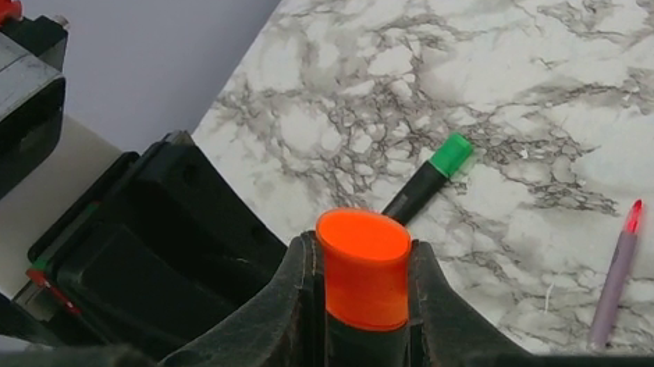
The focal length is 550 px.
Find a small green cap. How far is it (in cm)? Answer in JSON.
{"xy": [448, 159], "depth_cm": 45.7}
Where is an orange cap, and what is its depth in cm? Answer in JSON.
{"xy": [365, 245], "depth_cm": 13.4}
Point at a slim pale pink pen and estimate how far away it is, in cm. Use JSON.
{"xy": [621, 263], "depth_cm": 35.1}
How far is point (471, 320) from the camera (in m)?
0.089
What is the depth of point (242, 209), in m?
0.195
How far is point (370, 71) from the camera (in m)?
0.587
